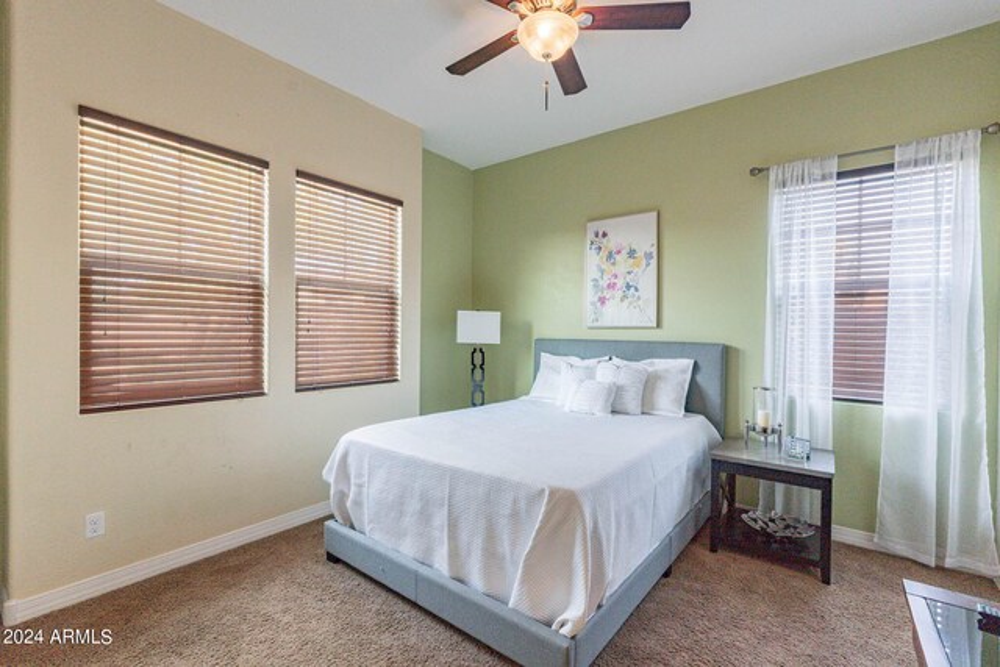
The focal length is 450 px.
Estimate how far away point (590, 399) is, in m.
3.223
